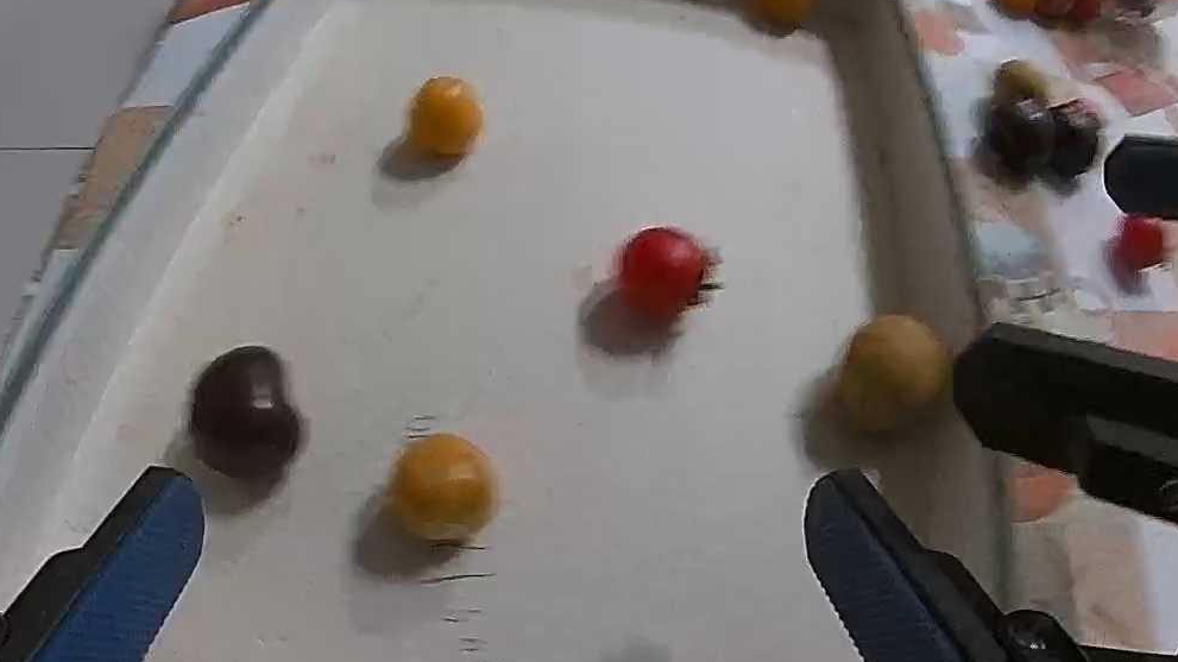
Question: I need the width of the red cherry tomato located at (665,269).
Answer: In reality, the red cherry tomato located at (665,269) is 2.2 cm wide.

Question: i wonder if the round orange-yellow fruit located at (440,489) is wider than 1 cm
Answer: Yes.

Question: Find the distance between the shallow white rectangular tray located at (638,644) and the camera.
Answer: The distance between the lens and the shallow white rectangular tray located at (638,644) is 13.3 cm.

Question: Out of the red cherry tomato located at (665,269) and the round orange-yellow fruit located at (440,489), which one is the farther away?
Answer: In this photo, of the red cherry tomato located at (665,269) and the round orange-yellow fruit located at (440,489), the more distant one is the red cherry tomato.

